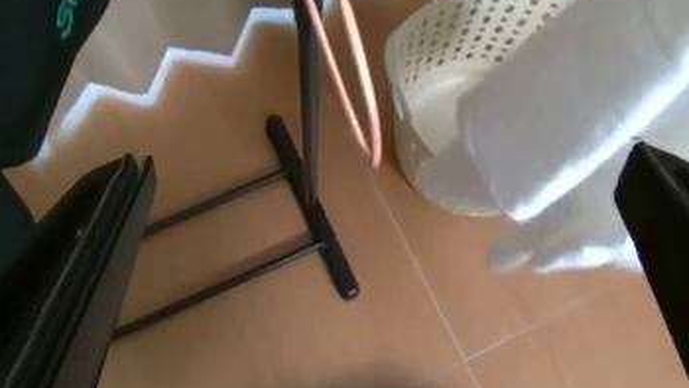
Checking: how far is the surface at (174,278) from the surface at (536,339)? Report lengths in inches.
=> 28.2 inches
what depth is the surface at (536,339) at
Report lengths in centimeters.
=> 125.3 centimeters
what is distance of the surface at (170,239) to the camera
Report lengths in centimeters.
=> 128.1 centimeters
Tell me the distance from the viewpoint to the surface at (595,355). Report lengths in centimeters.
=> 124.8 centimeters
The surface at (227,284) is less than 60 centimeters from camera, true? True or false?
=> False
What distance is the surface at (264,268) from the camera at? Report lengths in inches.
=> 49.4 inches
